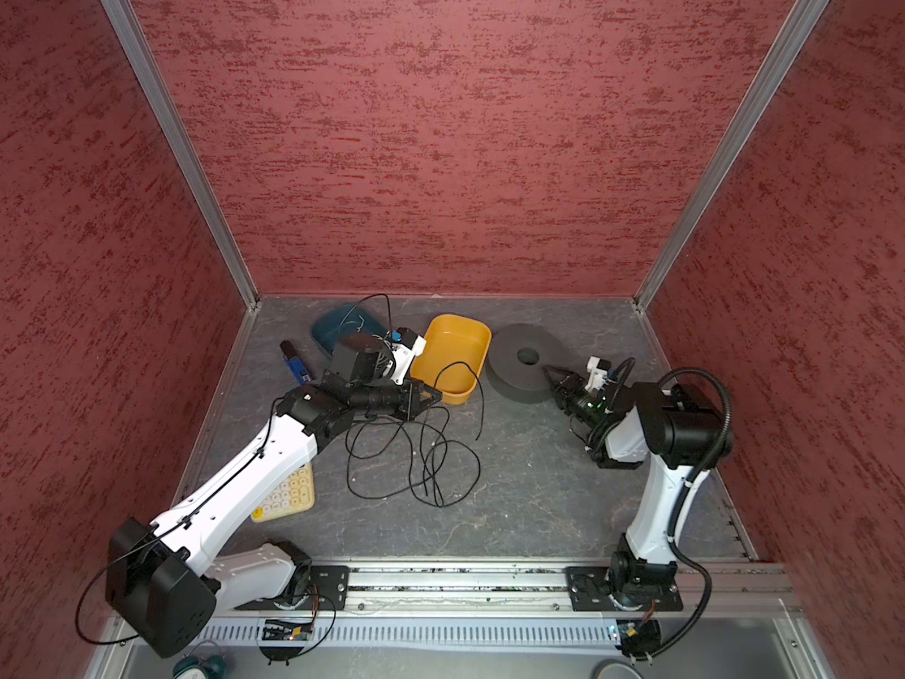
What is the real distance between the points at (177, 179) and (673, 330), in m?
1.305
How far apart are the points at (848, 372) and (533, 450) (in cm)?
55.7
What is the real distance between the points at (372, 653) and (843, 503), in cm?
81.8
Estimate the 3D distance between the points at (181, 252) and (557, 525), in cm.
101.5
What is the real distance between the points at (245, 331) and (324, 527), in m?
0.647
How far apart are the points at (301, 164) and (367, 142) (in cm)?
16.9
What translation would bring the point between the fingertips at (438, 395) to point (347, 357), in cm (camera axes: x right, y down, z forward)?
-13.1, -7.7, -17.1
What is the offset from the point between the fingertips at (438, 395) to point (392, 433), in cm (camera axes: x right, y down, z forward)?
-10.3, 12.2, 22.3
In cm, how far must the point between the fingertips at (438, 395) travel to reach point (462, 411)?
27.6
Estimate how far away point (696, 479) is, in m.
0.572
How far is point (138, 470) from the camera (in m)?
0.798
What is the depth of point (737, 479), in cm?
89.3
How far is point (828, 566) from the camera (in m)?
0.693
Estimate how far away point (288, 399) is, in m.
0.547
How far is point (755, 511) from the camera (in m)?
0.843
